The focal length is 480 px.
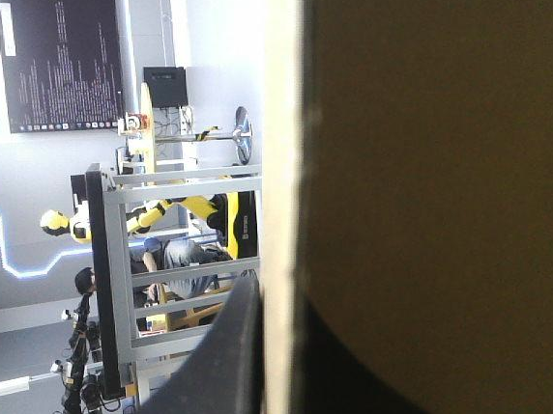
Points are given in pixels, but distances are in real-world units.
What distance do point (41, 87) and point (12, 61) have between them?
251 millimetres

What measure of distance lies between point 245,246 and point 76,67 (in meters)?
2.293

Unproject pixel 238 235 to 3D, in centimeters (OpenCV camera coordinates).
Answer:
(-16.2, 12.3, 202.8)

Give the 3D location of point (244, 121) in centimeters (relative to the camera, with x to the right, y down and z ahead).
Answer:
(-16.0, -42.5, 233.2)

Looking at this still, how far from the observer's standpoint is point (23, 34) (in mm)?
3319

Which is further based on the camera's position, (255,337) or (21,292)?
(21,292)

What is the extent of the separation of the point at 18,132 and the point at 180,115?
1.248 metres

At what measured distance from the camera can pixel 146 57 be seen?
140.66 inches

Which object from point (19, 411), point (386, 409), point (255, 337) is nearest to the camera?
point (386, 409)

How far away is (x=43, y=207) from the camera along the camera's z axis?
373.1 centimetres

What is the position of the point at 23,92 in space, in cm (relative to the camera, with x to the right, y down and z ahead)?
(-184.5, -84.2, 343.1)

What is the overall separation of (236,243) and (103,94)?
2.152 meters

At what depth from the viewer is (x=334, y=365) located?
7.8 cm

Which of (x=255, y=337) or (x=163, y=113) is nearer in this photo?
(x=255, y=337)

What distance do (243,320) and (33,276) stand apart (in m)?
4.292

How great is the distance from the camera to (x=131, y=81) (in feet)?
11.802

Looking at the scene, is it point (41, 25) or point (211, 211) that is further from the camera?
point (41, 25)

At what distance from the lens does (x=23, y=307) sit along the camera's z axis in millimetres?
3885

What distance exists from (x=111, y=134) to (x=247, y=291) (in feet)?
12.643

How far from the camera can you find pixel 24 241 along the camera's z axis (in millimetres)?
3767

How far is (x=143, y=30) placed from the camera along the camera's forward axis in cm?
352.2

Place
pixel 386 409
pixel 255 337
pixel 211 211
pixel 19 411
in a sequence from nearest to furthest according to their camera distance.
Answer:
pixel 386 409
pixel 255 337
pixel 211 211
pixel 19 411

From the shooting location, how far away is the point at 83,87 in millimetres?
3518
